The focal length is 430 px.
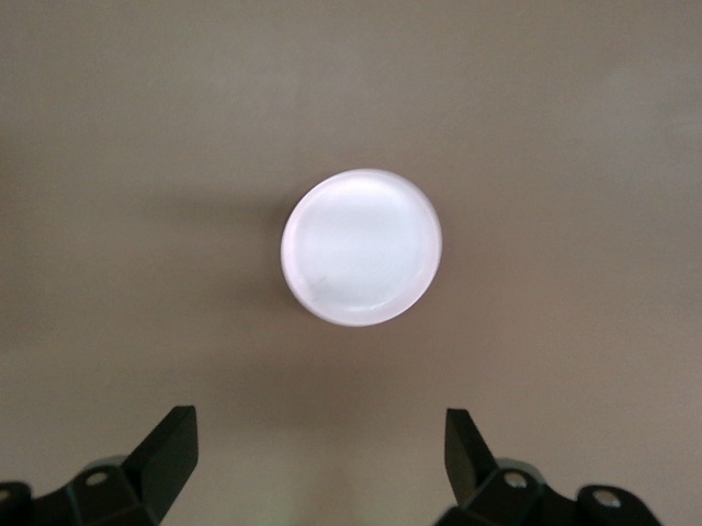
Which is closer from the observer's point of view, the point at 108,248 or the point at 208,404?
the point at 108,248

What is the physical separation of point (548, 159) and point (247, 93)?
0.360 m

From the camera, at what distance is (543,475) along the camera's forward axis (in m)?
0.644

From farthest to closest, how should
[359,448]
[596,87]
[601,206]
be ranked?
[359,448] → [601,206] → [596,87]

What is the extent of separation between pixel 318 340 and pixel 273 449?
171 millimetres

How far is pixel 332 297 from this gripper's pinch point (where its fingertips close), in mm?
357

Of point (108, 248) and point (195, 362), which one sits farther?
point (195, 362)

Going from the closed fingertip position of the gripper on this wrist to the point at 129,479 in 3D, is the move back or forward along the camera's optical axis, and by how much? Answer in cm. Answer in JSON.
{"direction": "back", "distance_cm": 5.1}

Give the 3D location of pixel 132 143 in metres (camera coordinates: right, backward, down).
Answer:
(-0.234, -0.446, -0.129)

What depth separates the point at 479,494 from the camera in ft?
0.334

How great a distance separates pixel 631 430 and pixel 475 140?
513mm

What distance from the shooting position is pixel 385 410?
577 millimetres

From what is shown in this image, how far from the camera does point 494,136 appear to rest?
49.6cm

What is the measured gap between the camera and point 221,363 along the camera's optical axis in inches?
20.72

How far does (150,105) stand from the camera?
0.439 meters

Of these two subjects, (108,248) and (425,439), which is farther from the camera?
(425,439)

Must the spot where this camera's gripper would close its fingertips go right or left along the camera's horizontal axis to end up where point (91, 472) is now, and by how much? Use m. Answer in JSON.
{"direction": "left", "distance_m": 0.059}

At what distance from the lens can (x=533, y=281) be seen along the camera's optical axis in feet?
1.818

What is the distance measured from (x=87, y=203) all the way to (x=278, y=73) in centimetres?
24.9

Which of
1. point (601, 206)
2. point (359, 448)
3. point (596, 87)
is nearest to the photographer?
point (596, 87)

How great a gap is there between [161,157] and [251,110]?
0.109 m

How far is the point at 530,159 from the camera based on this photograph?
509 mm

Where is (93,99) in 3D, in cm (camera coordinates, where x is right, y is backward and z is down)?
(-26.6, -43.0, -16.9)

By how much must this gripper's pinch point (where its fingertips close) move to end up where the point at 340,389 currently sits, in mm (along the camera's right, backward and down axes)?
(-7, -395, 105)

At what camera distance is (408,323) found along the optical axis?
1.793 feet

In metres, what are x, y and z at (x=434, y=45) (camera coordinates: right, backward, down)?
(0.089, -0.460, -0.240)

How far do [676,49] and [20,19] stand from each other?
2.316ft
